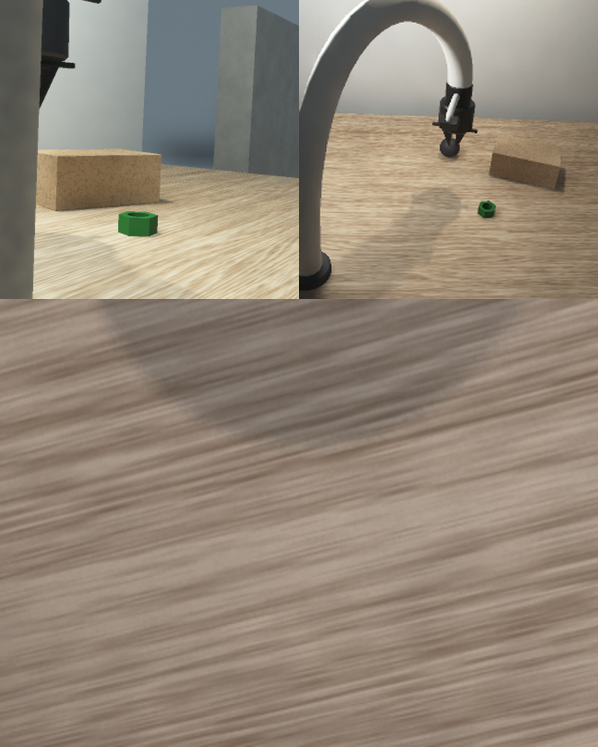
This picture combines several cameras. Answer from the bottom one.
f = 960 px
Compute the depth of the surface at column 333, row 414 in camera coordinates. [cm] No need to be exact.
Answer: Somewhere near 25 centimeters.
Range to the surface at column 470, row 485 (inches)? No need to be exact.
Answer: Roughly 10 inches.
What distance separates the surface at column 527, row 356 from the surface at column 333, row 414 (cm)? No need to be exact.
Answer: That's roughly 5 centimeters.
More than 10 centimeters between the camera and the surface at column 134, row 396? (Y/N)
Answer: Y
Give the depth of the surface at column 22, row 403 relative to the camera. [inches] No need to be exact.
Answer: It's about 10 inches away.
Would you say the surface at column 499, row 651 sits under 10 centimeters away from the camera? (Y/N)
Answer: N
